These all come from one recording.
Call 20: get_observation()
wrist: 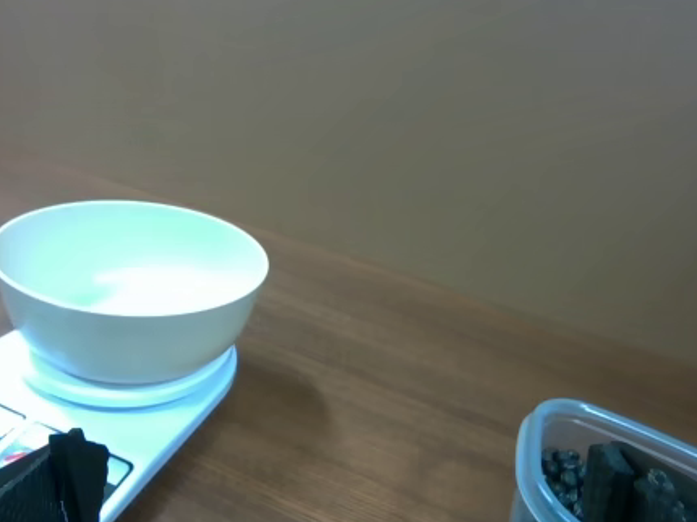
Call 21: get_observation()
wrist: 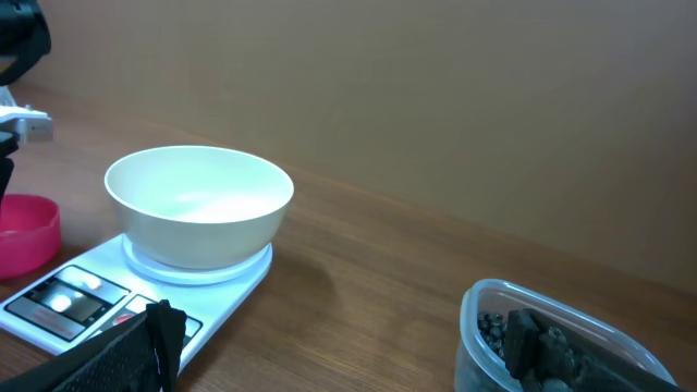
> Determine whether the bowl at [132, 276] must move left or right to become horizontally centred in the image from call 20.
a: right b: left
a
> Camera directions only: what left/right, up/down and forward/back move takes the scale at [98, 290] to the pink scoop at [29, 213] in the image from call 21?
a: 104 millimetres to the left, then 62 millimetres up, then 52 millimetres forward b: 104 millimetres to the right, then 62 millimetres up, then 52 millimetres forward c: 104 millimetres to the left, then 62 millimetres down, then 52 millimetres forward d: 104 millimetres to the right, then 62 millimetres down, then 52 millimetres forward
a
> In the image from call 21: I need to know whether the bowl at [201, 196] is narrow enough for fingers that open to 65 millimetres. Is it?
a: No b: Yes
a
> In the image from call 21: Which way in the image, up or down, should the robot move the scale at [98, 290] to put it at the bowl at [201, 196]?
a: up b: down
a
